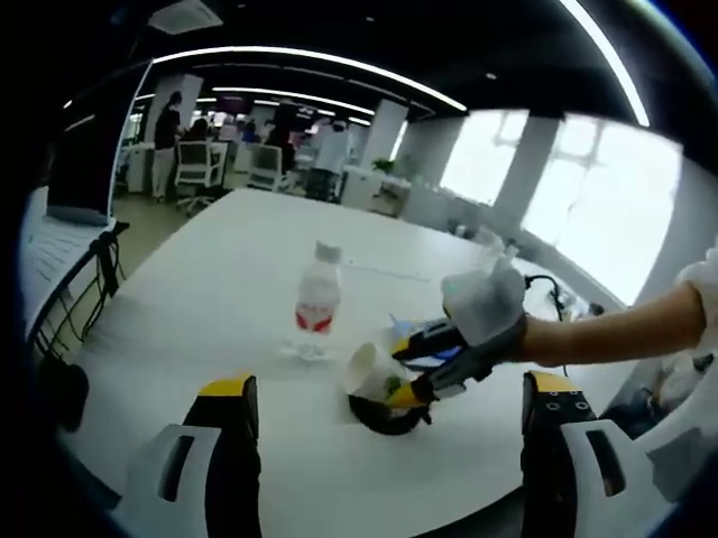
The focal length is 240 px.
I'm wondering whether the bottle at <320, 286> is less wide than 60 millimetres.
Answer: yep
